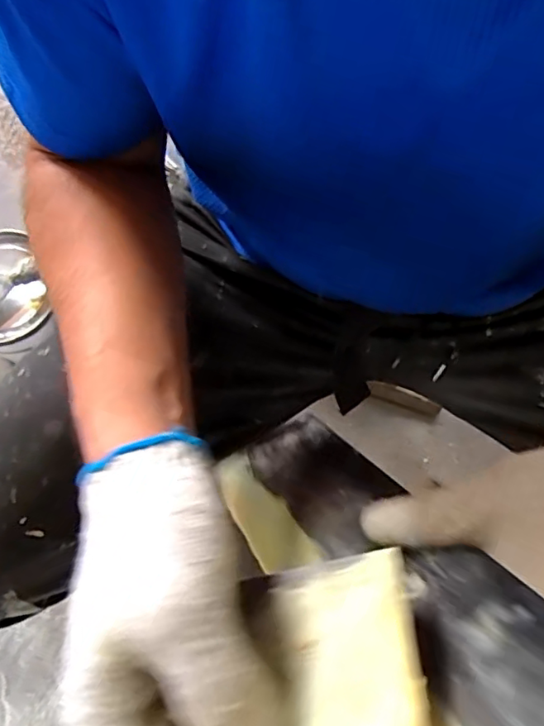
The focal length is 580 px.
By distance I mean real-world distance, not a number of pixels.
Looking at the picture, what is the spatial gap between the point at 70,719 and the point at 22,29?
284 millimetres

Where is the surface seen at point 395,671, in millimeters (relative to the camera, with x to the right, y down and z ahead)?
(43, 105, 208)

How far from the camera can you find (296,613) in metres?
0.241

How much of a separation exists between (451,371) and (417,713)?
299 mm

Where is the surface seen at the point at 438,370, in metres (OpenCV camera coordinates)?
(0.133, 0.004, 0.462)

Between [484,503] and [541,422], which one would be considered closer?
[484,503]

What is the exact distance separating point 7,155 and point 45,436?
74.6 cm

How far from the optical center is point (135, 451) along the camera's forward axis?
0.758 ft

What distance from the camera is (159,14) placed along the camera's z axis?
223 mm

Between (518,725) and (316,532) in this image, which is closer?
(518,725)

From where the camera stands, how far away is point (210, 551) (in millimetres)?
204

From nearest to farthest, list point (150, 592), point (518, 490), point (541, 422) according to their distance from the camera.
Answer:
point (150, 592), point (518, 490), point (541, 422)

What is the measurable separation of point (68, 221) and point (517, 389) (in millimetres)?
346

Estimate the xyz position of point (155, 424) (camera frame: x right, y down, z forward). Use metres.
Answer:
(-0.051, 0.026, 0.255)

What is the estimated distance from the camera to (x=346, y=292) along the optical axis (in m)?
0.391

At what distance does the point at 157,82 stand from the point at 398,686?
0.874 feet

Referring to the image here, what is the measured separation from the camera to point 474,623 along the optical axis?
0.795 ft

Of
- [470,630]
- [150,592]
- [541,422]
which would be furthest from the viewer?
[541,422]

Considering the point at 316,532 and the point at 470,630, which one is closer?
the point at 470,630

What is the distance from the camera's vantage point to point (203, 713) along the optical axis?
18.8cm

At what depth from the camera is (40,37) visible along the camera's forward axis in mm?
255

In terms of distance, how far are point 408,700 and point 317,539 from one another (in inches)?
5.04

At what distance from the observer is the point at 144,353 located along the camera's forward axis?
27.3 cm
